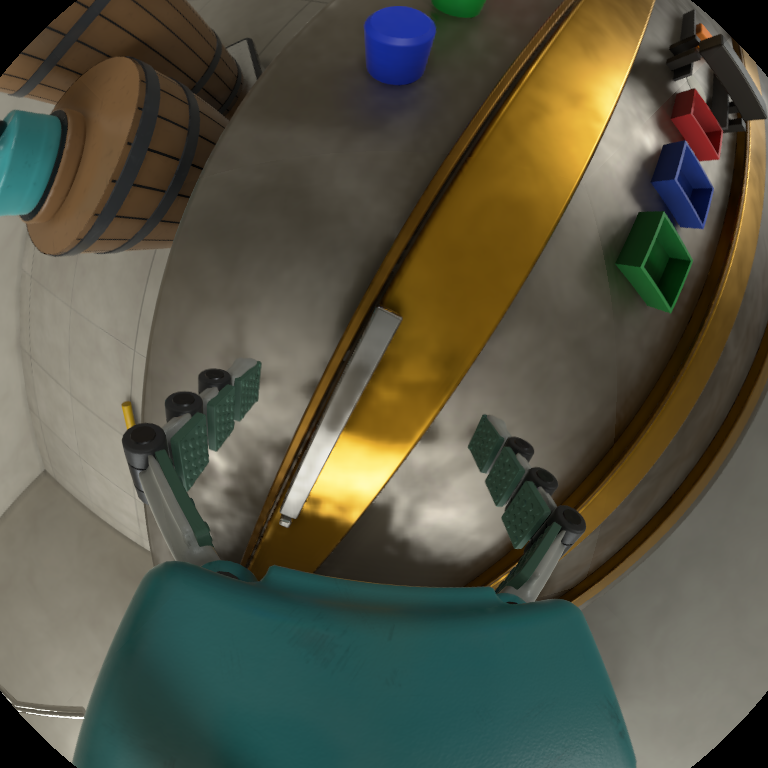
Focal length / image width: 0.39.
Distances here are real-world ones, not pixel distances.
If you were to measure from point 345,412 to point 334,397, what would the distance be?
0.039ft

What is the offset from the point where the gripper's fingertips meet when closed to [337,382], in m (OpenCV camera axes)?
(-0.021, -0.013, 0.027)

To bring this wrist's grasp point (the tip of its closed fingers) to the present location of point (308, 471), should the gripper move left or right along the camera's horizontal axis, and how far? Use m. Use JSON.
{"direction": "left", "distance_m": 0.046}

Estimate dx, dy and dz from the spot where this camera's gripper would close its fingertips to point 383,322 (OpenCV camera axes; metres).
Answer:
(0.006, -0.045, 0.007)

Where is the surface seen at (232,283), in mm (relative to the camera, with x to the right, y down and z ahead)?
(-105, -70, 179)

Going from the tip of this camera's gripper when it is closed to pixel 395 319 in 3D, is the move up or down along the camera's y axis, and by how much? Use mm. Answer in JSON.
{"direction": "up", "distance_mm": 46}

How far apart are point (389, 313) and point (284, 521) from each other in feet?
0.591

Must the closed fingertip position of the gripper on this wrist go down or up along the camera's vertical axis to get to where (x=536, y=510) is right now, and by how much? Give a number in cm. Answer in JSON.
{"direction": "down", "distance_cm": 3.4}

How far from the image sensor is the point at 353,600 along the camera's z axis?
39 mm

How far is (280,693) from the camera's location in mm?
20

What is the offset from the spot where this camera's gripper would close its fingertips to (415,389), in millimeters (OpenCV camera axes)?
(26, -9, 34)

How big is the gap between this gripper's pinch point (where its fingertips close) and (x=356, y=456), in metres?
0.068

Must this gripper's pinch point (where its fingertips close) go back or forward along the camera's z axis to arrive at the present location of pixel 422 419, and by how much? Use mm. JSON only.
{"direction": "forward", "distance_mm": 43}

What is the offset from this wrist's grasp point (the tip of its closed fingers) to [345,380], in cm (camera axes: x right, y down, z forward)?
(-1.6, -1.4, 2.0)

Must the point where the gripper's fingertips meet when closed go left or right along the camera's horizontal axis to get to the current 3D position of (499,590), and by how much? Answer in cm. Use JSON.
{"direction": "right", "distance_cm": 4.0}

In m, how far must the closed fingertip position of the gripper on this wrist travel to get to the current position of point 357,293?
0.080

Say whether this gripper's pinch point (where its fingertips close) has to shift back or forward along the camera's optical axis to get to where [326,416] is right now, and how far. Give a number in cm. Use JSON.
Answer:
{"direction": "forward", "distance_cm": 2.9}

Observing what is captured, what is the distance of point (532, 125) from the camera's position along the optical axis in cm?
11.5

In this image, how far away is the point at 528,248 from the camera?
5.84 inches
